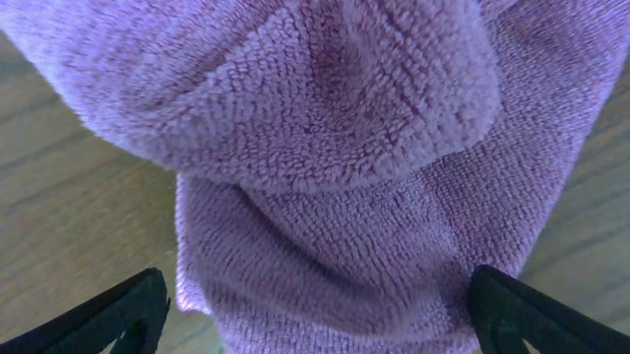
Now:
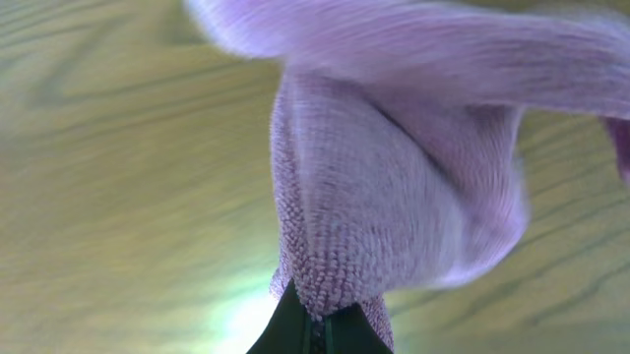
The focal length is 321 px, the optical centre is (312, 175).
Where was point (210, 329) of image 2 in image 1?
out of view
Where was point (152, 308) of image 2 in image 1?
out of view
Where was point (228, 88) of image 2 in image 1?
out of view
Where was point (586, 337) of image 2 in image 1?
out of view
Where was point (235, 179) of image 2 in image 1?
out of view
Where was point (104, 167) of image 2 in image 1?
out of view
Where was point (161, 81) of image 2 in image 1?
out of view
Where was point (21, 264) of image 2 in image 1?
out of view
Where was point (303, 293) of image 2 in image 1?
on the gripper
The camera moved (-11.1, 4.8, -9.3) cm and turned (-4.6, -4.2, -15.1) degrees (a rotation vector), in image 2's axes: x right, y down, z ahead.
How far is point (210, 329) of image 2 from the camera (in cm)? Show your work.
In image 1: out of view, so can't triangulate
Depth ≈ 25.1 cm
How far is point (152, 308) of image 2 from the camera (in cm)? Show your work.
In image 1: out of view, so can't triangulate
Depth ≈ 26.2 cm
